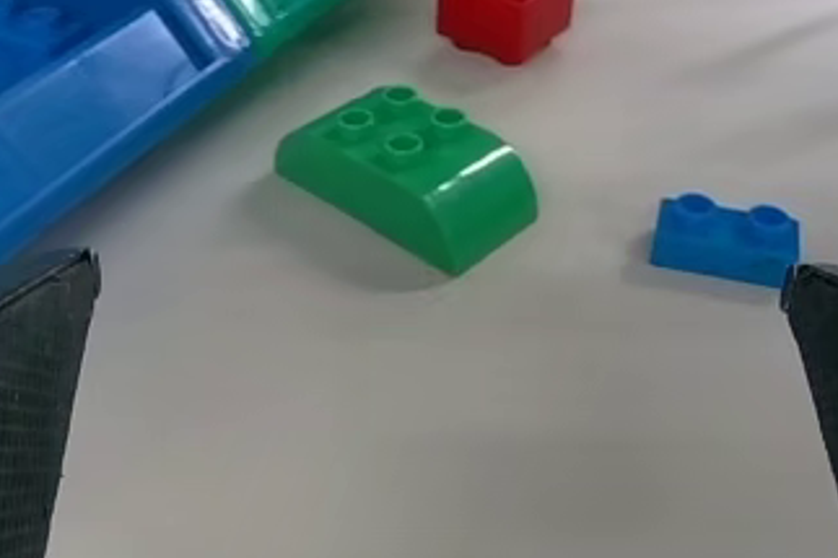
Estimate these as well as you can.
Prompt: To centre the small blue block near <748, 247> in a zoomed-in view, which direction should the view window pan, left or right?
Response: right

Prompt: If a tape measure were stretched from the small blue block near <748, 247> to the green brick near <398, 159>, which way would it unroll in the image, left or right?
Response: left

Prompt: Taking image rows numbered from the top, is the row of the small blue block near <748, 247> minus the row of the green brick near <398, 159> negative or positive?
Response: positive

